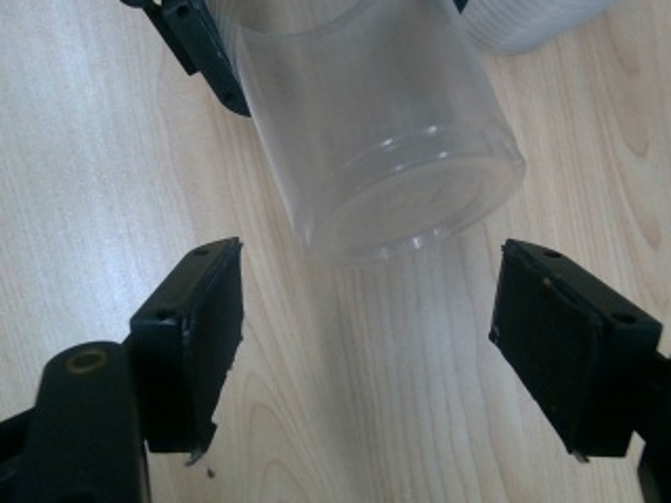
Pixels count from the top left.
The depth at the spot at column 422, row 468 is 23.5 cm.
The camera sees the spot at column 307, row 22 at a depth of 10.5 cm.
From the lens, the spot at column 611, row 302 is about 7.5 cm away.
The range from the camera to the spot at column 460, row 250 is 22.9 cm.
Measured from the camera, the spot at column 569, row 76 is 23.2 cm away.
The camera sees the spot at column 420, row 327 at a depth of 22.9 cm.
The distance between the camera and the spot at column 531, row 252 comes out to 9.4 cm.
